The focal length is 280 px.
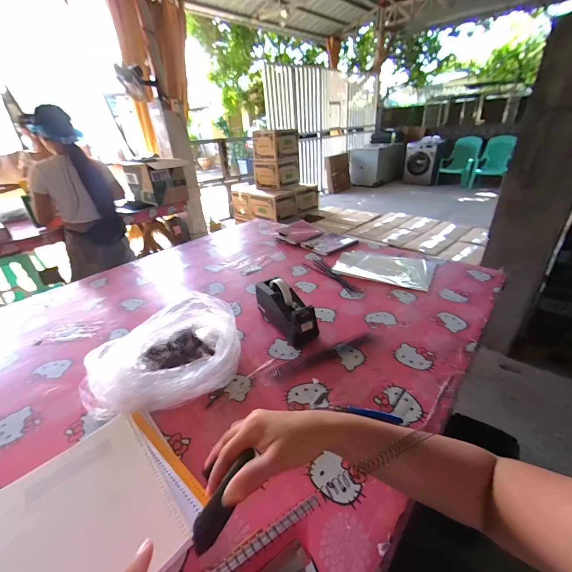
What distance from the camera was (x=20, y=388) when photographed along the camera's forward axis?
612 mm

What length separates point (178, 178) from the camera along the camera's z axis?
6.862 ft

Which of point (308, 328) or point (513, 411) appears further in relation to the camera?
point (513, 411)

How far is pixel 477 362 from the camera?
5.408 feet

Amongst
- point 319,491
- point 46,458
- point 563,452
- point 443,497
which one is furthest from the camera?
point 563,452

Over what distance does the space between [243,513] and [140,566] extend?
0.264 m

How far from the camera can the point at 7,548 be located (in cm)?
34.8

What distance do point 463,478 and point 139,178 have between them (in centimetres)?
241.8

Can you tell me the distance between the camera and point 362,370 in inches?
24.27

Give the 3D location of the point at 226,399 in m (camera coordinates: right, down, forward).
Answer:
(-0.120, 0.227, 0.565)

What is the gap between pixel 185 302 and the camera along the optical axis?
2.274 ft

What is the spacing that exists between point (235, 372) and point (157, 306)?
1.337ft

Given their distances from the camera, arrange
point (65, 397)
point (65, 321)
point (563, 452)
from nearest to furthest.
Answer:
point (65, 397)
point (65, 321)
point (563, 452)

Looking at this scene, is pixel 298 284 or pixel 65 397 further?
pixel 298 284

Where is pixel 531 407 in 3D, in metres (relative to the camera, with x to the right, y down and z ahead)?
(1.253, 0.621, 1.444)

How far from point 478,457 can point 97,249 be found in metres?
1.965

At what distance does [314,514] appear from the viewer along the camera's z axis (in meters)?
0.393

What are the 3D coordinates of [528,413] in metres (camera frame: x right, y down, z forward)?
(1.235, 0.648, 1.439)

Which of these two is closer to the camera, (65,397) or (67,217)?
(65,397)

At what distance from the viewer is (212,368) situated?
59.4cm

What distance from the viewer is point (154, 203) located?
2024mm

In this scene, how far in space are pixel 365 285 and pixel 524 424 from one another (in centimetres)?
127.7

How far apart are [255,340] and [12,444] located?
48.9 cm
